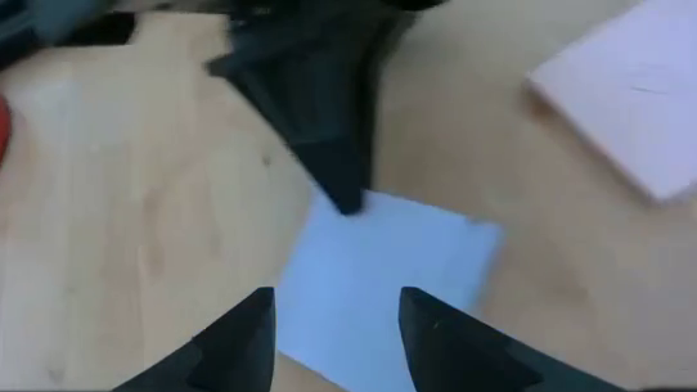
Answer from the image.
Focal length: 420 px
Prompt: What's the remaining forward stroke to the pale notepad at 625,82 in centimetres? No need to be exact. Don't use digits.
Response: eight centimetres

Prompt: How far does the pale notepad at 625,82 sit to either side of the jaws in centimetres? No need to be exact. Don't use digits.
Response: twelve centimetres to the right

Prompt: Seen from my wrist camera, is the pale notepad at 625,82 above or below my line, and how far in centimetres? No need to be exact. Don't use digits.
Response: six centimetres up

